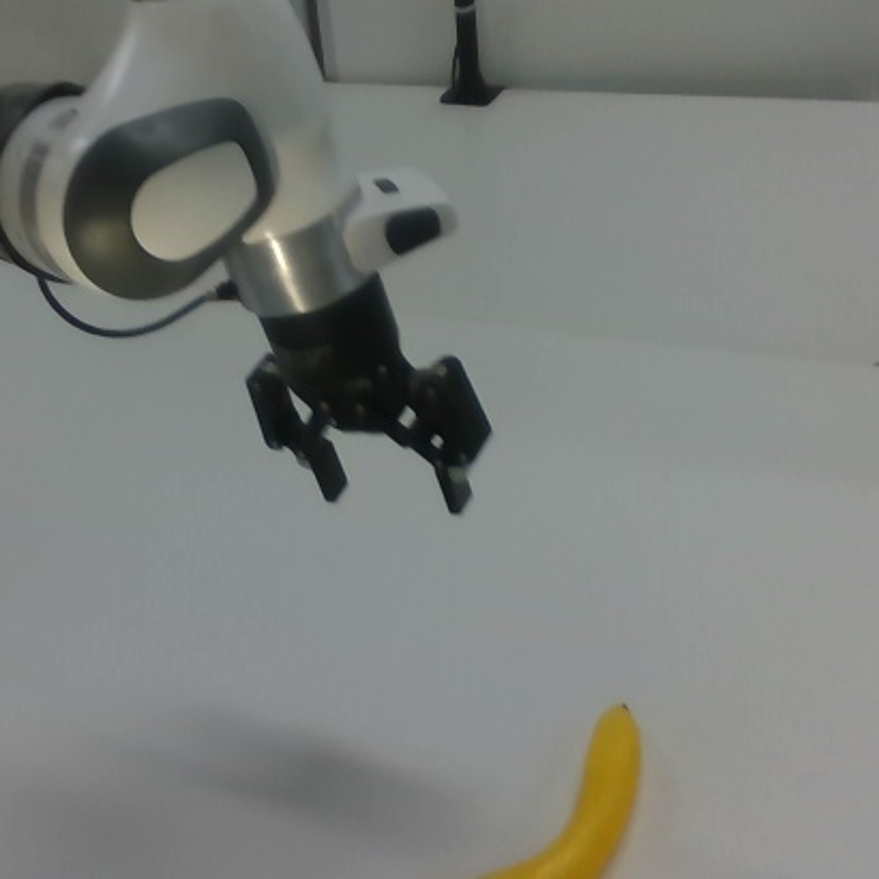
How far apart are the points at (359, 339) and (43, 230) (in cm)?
19.3
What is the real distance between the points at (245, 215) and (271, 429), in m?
0.219
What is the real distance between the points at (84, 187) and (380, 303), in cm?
20.3
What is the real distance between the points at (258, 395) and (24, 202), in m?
0.230
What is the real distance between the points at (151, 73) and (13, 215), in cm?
9.9
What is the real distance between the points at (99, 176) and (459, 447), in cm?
27.4
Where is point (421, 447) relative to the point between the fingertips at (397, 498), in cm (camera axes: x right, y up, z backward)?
0.9, 3.6, 5.8
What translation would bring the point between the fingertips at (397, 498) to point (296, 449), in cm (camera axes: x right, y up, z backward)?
-6.4, 3.1, 0.1
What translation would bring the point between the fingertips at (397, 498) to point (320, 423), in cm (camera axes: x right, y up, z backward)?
-5.0, 4.9, 3.5
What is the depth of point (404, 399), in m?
0.754
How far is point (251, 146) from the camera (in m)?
0.637
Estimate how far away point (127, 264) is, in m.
0.615
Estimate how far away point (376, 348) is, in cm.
73.4
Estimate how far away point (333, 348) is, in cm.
72.4
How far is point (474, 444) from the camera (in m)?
0.755
